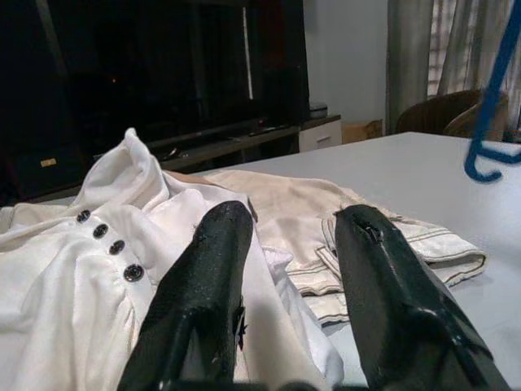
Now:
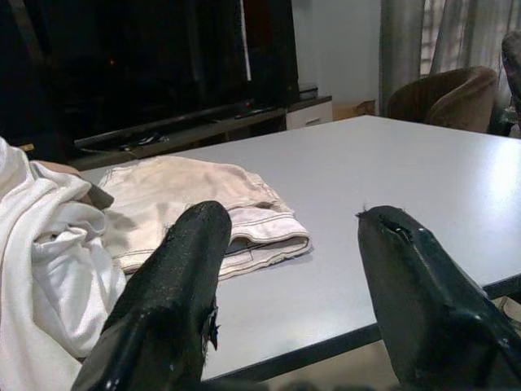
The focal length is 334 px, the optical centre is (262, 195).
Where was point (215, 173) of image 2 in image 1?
[299, 187]
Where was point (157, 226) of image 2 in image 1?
[288, 242]
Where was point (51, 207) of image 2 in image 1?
hidden
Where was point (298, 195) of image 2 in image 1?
[404, 210]
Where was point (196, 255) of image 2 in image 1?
on the gripper
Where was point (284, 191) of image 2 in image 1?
[386, 206]
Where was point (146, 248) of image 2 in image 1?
[294, 266]
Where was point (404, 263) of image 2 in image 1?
on the gripper
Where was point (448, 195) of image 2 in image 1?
out of view
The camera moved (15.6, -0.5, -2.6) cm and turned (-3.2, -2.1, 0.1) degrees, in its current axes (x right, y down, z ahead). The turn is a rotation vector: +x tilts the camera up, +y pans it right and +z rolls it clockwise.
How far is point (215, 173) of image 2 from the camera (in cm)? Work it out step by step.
In image 1: (299, 187)
Lens distortion: small
Corrected for the turn = (299, 187) rotated by (3.2, 2.1, -0.1) degrees = (312, 168)
Parallax in x = 312 − 215 = 97 px
Pixels from centre = 312 − 262 = 50 px
Depth = (focal length × move right − pixels from centre × move ahead) / parallax = (334 × 15.6 − 50 × (-2.6)) / 97 = (5210.4 − (-130)) / 97 = 5340.4 / 97 = 55.1 cm
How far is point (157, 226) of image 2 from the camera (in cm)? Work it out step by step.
In image 1: (288, 242)
Lens distortion: small
Corrected for the turn = (288, 242) rotated by (3.2, 2.1, -0.1) degrees = (300, 223)
Parallax in x = 300 − 157 = 143 px
Pixels from centre = 300 − 262 = 38 px
Depth = (focal length × move right − pixels from centre × move ahead) / parallax = (334 × 15.6 − 38 × (-2.6)) / 143 = (5210.4 − (-98.8)) / 143 = 5309.2 / 143 = 37.1 cm
